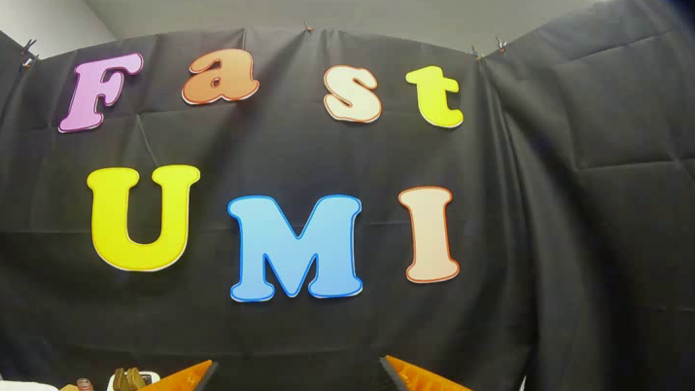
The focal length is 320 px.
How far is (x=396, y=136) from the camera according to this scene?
3.191 ft

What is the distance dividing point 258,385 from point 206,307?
0.936 ft

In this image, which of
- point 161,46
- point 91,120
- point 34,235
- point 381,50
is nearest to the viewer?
point 34,235

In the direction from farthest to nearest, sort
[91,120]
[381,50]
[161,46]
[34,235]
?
[381,50], [161,46], [91,120], [34,235]

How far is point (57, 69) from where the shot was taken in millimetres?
700

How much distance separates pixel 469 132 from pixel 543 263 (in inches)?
22.16

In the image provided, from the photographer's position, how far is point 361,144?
927mm

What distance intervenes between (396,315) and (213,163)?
27.14 inches

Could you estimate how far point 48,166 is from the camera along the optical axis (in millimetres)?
619

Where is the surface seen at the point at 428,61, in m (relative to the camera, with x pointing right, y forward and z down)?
(0.348, 1.151, -0.624)

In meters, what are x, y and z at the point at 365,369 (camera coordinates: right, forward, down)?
(0.071, 0.745, 0.539)

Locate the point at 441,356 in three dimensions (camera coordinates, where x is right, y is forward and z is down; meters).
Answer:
(0.303, 0.786, 0.522)

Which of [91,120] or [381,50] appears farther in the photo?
[381,50]

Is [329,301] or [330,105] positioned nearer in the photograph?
[329,301]

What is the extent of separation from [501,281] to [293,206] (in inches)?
27.32

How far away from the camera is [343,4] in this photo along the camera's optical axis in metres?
1.400

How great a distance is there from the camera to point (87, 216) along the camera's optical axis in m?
0.633

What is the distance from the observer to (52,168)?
623mm

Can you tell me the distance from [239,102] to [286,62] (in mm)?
246

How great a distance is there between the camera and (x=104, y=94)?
73.0 centimetres

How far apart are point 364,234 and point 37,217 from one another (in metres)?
0.986

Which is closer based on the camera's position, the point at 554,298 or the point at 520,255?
the point at 554,298

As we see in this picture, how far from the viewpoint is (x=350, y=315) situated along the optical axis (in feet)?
2.551
